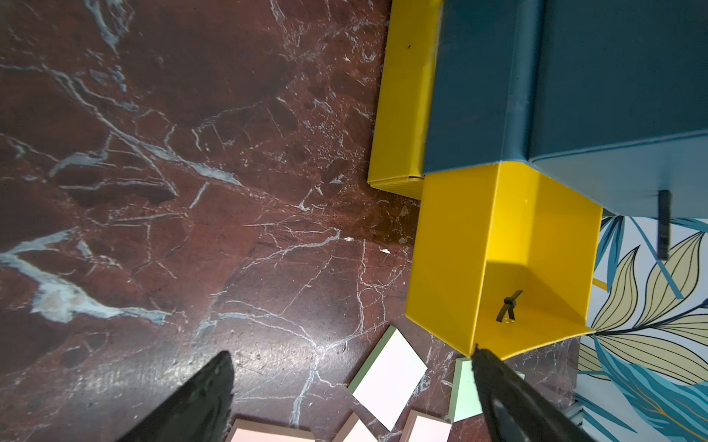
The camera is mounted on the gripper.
Please say which way the yellow toolbox at x=507, y=234 must be moved horizontally for it to be centred in this photo.
1. right
2. left
Answer: 2
Is the green sticky note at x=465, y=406 located at a straight-line distance of at most 25 centimetres from the gripper's fingertips?
1. Yes
2. No
Answer: 2
To get the yellow toolbox at x=507, y=234 onto the green sticky note, is the required image direction down or up?
1. up
2. down
Answer: 2
